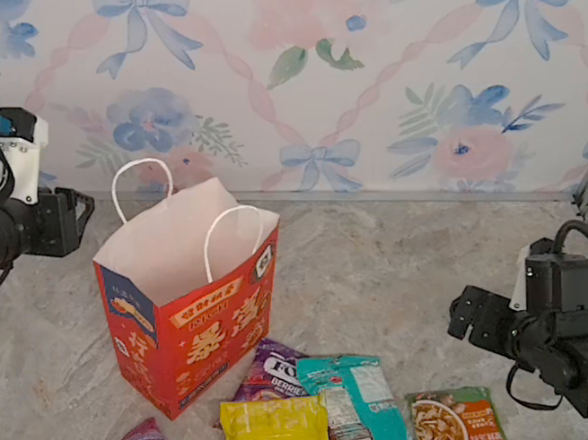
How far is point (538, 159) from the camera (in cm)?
121.2
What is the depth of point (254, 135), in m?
1.169
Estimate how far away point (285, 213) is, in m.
1.214
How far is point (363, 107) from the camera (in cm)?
113.0
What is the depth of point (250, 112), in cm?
113.4
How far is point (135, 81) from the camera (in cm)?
108.1
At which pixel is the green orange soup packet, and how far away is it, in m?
(458, 436), 0.933 m
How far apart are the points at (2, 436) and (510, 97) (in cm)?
95.7
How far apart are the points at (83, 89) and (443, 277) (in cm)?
67.4
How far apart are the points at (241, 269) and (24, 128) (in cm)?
28.9
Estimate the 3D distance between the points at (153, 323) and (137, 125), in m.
0.481
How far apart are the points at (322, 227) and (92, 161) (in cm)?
43.3
